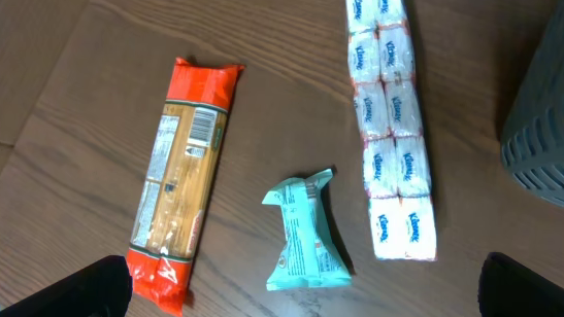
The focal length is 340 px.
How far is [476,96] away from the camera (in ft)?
1.150

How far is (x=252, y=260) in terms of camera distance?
0.387 meters

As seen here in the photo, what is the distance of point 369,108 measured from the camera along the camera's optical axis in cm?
30.8

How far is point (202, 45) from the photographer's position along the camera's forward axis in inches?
17.78

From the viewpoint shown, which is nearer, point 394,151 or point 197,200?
point 394,151

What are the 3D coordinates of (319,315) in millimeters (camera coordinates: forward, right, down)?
(358, 40, 169)

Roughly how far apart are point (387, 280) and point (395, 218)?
0.322 ft

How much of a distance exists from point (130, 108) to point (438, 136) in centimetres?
39.8

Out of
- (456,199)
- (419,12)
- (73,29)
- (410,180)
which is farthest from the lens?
(73,29)

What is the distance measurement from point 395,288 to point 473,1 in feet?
1.064

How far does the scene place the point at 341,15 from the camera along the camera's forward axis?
405mm

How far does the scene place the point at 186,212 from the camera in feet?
1.273

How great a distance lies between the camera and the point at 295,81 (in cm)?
40.7

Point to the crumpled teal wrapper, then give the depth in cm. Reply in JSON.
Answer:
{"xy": [304, 234], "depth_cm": 33.0}

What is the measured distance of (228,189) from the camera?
1.341 feet

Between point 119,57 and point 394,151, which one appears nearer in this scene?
point 394,151

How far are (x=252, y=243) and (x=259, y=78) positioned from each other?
0.662ft

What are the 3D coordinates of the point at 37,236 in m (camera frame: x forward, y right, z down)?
(0.477, -0.350, 0.112)

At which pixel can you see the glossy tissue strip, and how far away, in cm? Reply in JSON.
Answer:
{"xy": [390, 117], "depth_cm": 30.1}
